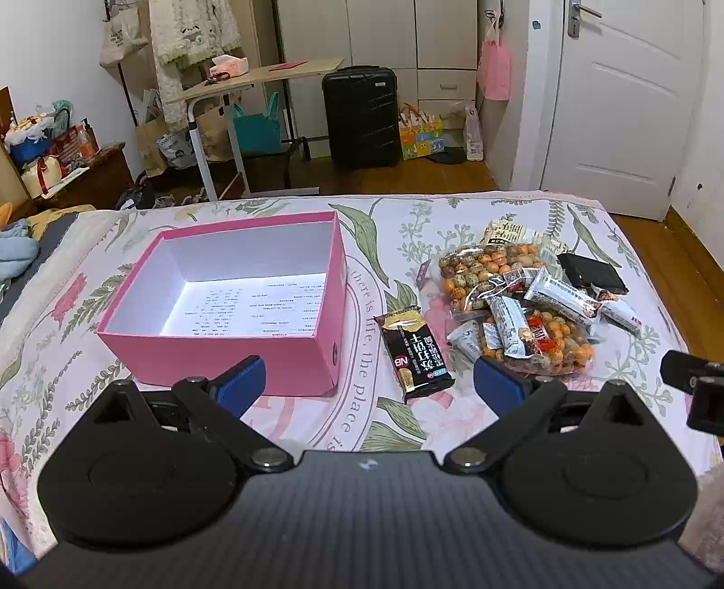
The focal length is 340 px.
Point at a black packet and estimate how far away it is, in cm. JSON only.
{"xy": [416, 356], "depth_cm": 36.9}
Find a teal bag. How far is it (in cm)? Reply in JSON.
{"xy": [257, 132], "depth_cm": 150.1}
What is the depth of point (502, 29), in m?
1.12
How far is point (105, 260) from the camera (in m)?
0.61
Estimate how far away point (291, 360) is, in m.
0.31
